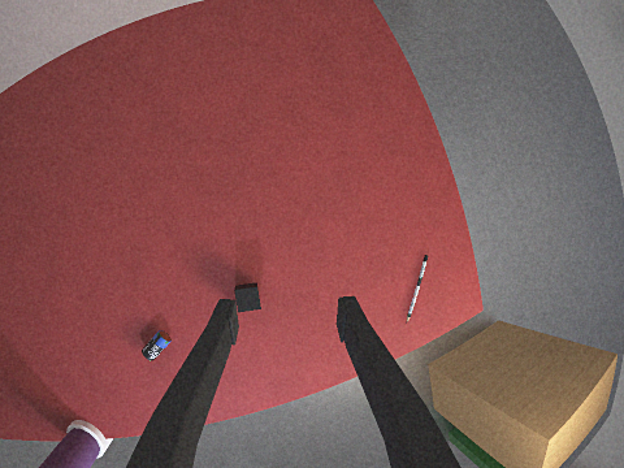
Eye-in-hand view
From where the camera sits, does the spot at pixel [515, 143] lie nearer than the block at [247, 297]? No.
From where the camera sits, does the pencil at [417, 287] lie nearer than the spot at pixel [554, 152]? Yes.
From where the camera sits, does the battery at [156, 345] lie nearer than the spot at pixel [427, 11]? Yes.
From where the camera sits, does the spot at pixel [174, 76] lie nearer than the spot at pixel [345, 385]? Yes.
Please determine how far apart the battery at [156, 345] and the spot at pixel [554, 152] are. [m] 2.853 m.
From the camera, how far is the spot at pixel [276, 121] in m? 0.460 m.
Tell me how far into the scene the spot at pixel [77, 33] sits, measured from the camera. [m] 0.342 m.
